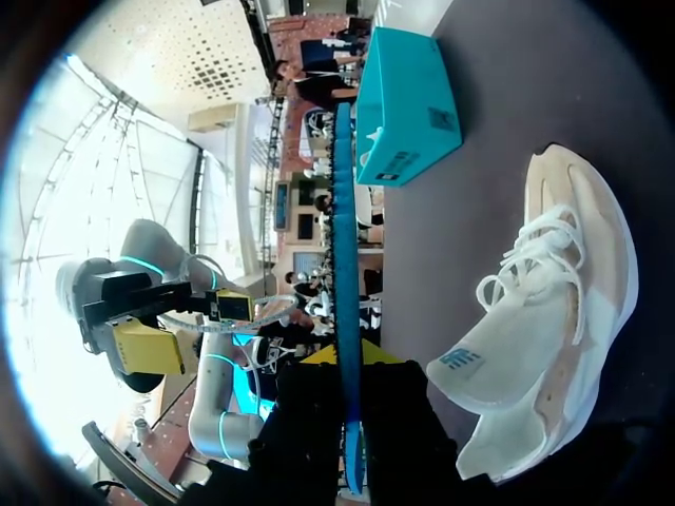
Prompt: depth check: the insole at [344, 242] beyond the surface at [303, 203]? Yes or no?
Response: No

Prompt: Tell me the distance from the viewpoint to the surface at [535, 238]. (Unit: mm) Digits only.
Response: 111

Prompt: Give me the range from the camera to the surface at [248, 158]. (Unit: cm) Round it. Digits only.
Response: 649

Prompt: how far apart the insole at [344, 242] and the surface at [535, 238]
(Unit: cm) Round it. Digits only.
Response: 13

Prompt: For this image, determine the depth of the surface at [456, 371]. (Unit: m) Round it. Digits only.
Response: 0.09

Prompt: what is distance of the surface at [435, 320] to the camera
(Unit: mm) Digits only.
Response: 439

